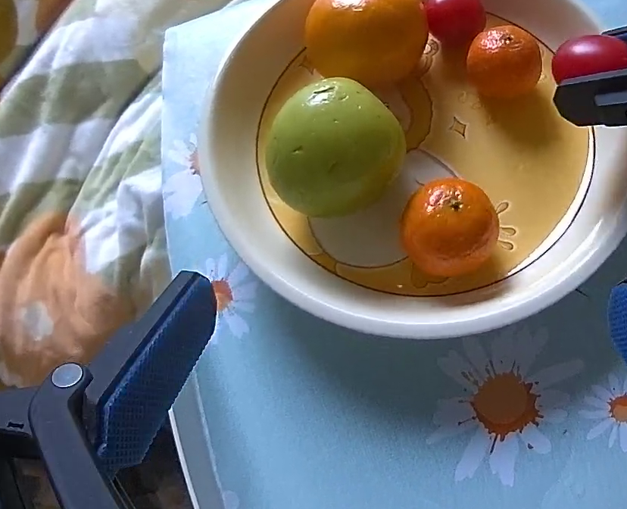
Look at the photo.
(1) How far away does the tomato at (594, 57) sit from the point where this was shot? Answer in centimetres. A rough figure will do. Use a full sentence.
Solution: Seen from the camera, the tomato at (594, 57) lies at a depth of 13 cm.
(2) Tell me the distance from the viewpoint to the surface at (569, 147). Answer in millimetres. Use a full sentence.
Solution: The range from the camera to the surface at (569, 147) is 187 mm.
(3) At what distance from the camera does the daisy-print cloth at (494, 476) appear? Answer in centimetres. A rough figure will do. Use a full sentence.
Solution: Looking through the camera, the daisy-print cloth at (494, 476) is about 16 cm away.
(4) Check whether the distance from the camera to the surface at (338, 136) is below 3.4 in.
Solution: nope
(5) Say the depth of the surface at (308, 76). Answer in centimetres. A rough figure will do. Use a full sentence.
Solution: The z-distance from the camera to the surface at (308, 76) is 23 cm.
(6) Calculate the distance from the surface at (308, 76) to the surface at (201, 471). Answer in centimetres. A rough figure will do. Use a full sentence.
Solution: The Euclidean distance from the surface at (308, 76) to the surface at (201, 471) measures 20 cm.
